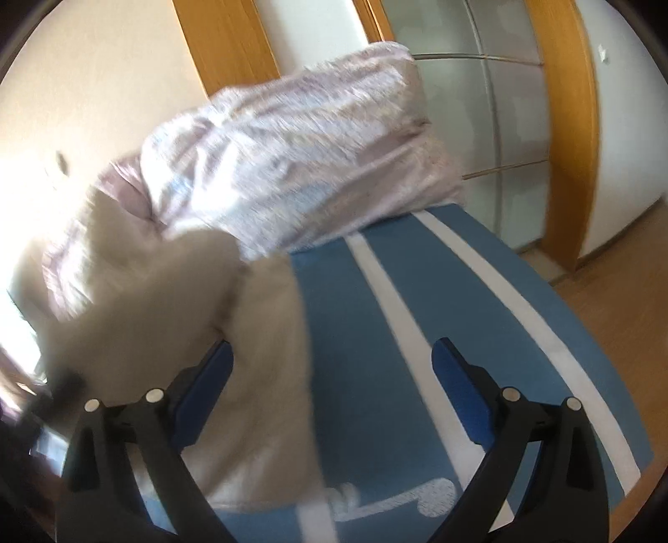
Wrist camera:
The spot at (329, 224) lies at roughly 41.2 cm from the camera.
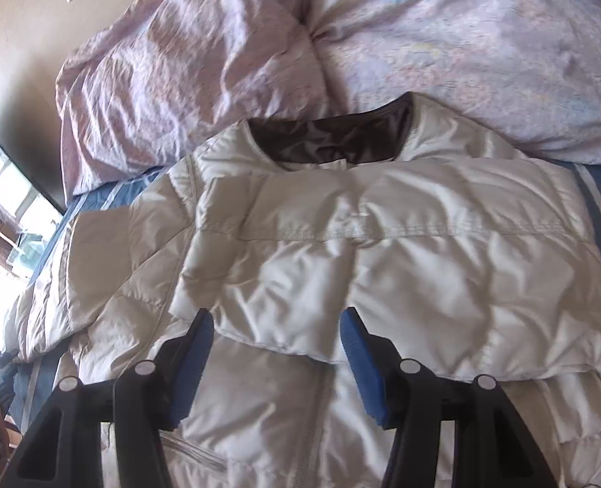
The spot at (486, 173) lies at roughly 18.9 cm from the camera.
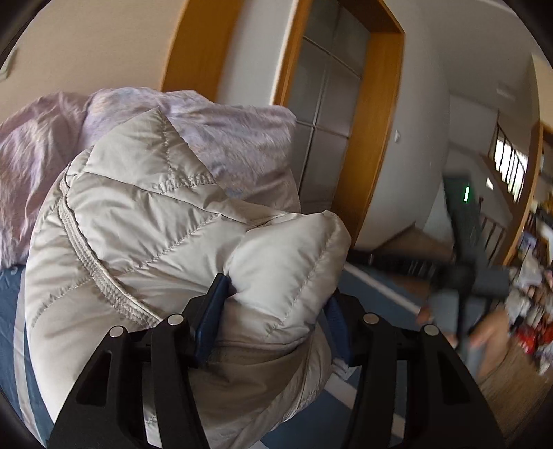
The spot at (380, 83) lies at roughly 112.1 cm from the camera.
